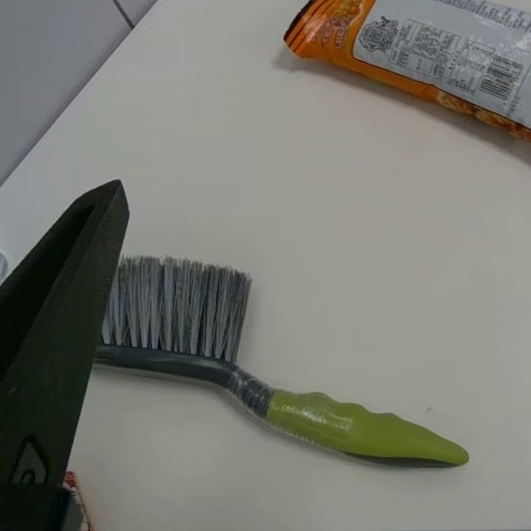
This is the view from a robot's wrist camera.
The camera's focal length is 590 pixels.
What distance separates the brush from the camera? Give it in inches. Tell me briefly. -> 14.3 in or so.
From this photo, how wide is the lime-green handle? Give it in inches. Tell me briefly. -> 0.9 in or so.
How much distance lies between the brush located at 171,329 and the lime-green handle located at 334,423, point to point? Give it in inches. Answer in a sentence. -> My estimate is 4.5 in.
